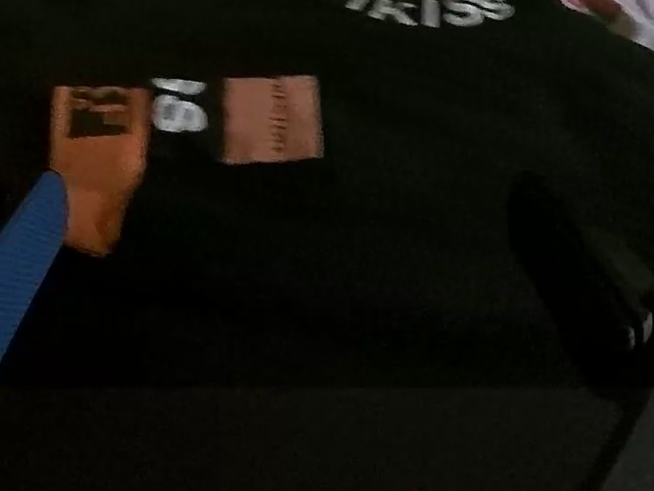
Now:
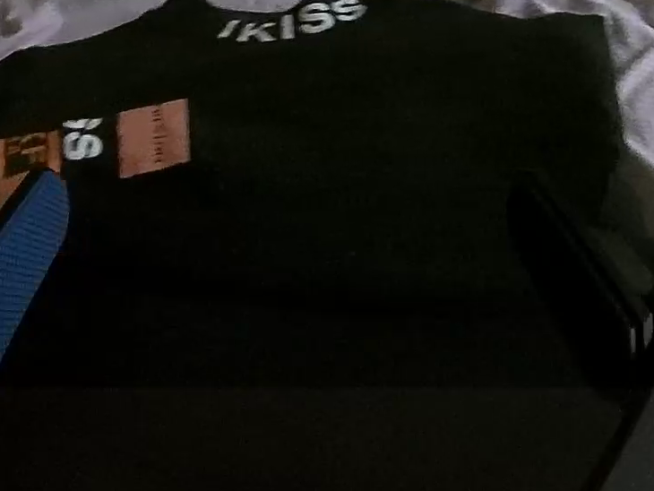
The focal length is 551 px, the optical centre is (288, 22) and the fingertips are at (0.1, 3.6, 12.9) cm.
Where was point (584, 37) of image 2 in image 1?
out of view
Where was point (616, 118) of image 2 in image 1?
out of view
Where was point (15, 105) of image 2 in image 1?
[86, 45]
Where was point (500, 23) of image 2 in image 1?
[641, 56]
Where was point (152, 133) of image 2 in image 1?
[270, 113]
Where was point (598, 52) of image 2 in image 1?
out of view
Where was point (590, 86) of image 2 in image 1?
out of view
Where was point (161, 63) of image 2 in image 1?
[276, 27]
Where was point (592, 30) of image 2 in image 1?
out of view
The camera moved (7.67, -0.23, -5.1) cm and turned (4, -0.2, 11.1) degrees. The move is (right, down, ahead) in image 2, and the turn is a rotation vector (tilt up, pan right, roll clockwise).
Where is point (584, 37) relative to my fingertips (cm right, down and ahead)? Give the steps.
Match in image 1: out of view, so can't triangulate
Estimated depth ~ 27.8 cm
Right of the camera ~ 16.7 cm
Down from the camera ~ 0.9 cm
From the fingertips = (right, down, depth) - fingertips = (16.7, 0.9, 27.8) - (0.1, 3.6, 12.9) = (16.6, -2.7, 14.9) cm
Would closing now pinch that exact spot? no
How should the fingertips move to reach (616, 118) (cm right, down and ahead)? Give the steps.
Match in image 1: out of view, so can't triangulate
Estimated depth ~ 23.2 cm
Right of the camera ~ 16.1 cm
Down from the camera ~ 4.7 cm
From the fingertips = (right, down, depth) - fingertips = (16.1, 4.7, 23.2) - (0.1, 3.6, 12.9) = (16.0, 1.1, 10.3) cm
Would closing now pinch that exact spot? no
